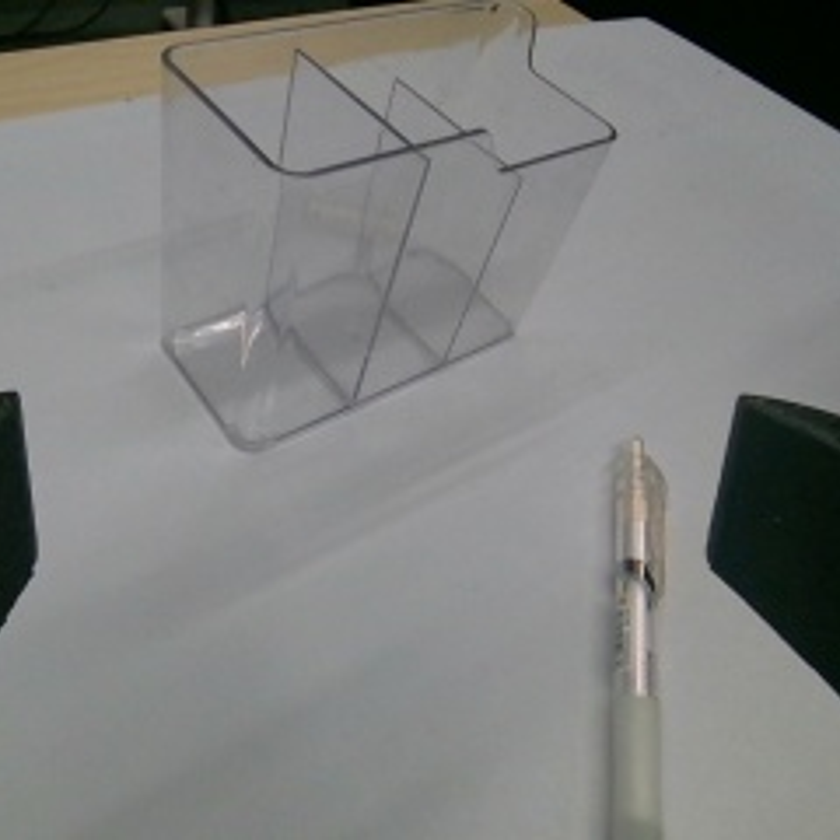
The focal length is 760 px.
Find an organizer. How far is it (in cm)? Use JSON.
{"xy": [376, 225], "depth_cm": 19.7}
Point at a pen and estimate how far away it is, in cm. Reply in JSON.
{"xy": [635, 593], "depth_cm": 22.8}
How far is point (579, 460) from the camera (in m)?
0.262
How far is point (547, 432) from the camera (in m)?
0.267
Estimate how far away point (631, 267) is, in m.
0.340
